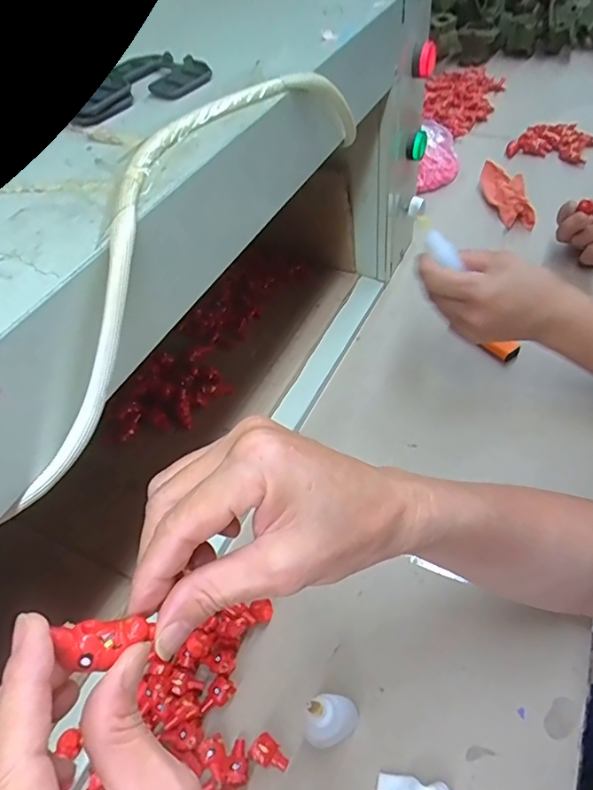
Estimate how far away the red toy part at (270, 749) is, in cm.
32.9
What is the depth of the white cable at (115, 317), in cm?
27.0
